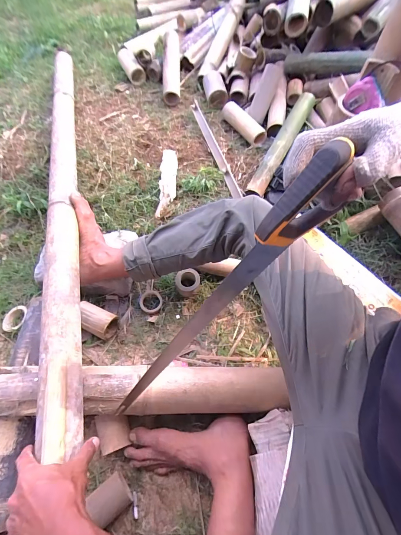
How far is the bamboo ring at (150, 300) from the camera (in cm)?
76.3
